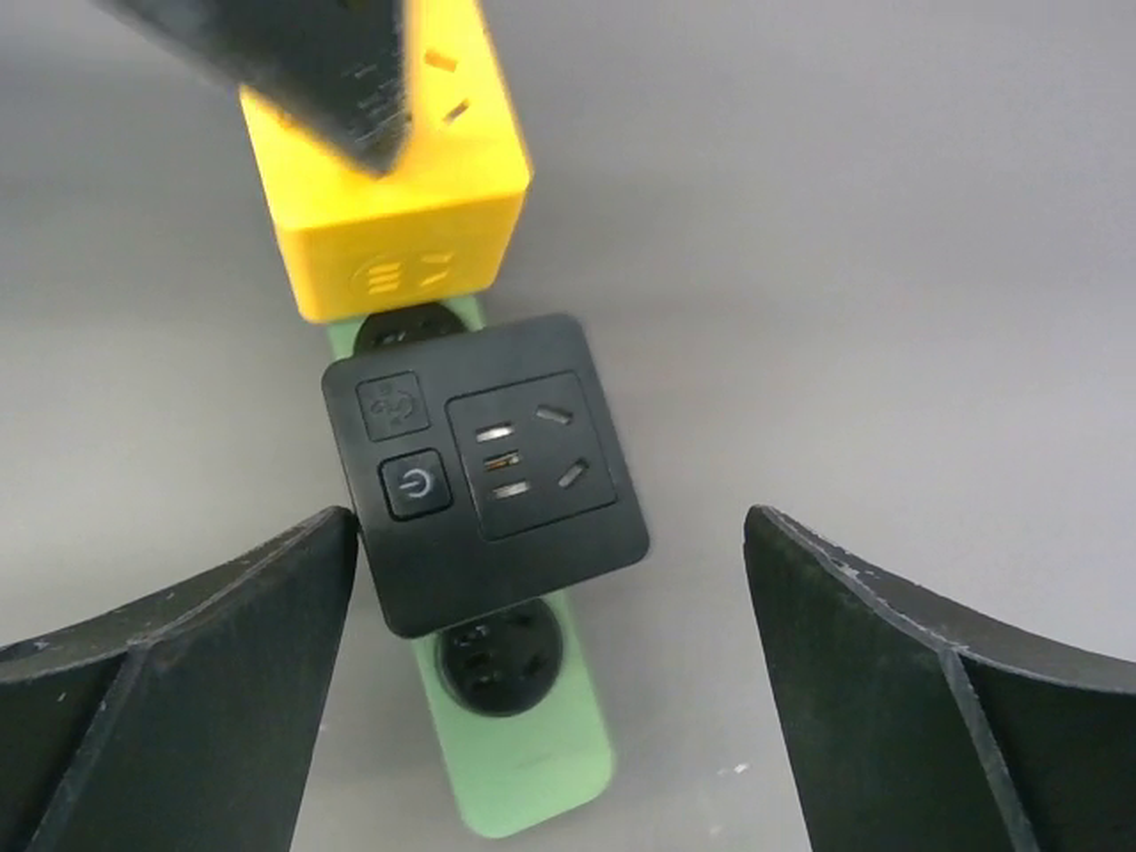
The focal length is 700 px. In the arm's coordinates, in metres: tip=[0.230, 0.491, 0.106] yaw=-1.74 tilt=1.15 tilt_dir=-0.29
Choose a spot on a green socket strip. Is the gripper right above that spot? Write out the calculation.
Green socket strip: at (526, 730)
Where the gripper would land: (550, 526)
Offset right in the image ≈ 0.015 m (measured in the arm's xy plane; from this camera angle, the point appears left of the landing spot)
Offset up in the image ≈ -0.053 m
Image right, in the arm's axes = (cos(yaw), sin(yaw)) = (cos(-1.74), sin(-1.74)) = (-0.168, -0.986)
Image up, in the arm's axes = (-sin(yaw), cos(yaw)) = (0.986, -0.168)
Move = offset right * image right + offset up * image up = 0.015 * (-0.168, -0.986) + (-0.053) * (0.986, -0.168) = (-0.055, -0.006) m
Target = tip + move = (0.230, 0.491) + (-0.055, -0.006) = (0.175, 0.485) m
Length of the move = sqrt((-0.055)^2 + (-0.006)^2) = 0.055 m
Lined up (within 0.02 m)? 0.055 >= 0.02, so no
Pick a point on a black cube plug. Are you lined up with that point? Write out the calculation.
Black cube plug: at (483, 471)
Where the gripper would land: (550, 526)
Offset right in the image ≈ -0.016 m
Offset up in the image ≈ 0.009 m
Image right, in the arm's axes = (cos(yaw), sin(yaw)) = (cos(-1.74), sin(-1.74)) = (-0.168, -0.986)
Image up, in the arm's axes = (-sin(yaw), cos(yaw)) = (0.986, -0.168)
Move = offset right * image right + offset up * image up = -0.016 * (-0.168, -0.986) + 0.009 * (0.986, -0.168) = (0.012, 0.014) m
Target = tip + move = (0.230, 0.491) + (0.012, 0.014) = (0.242, 0.505) m
Length of the move = sqrt(0.012^2 + 0.014^2) = 0.018 m
Lined up (within 0.02 m)? 0.018 < 0.02, so yes
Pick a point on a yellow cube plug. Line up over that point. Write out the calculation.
Yellow cube plug: at (391, 197)
Where the gripper would land: (550, 526)
Offset right in the image ≈ -0.038 m
Offset up in the image ≈ 0.070 m
Image right, in the arm's axes = (cos(yaw), sin(yaw)) = (cos(-1.74), sin(-1.74)) = (-0.168, -0.986)
Image up, in the arm's axes = (-sin(yaw), cos(yaw)) = (0.986, -0.168)
Move = offset right * image right + offset up * image up = -0.038 * (-0.168, -0.986) + 0.070 * (0.986, -0.168) = (0.075, 0.026) m
Target = tip + move = (0.230, 0.491) + (0.075, 0.026) = (0.305, 0.517) m
Length of the move = sqrt(0.075^2 + 0.026^2) = 0.079 m
Lined up to begin with (within 0.02 m)? 0.079 >= 0.02, so no
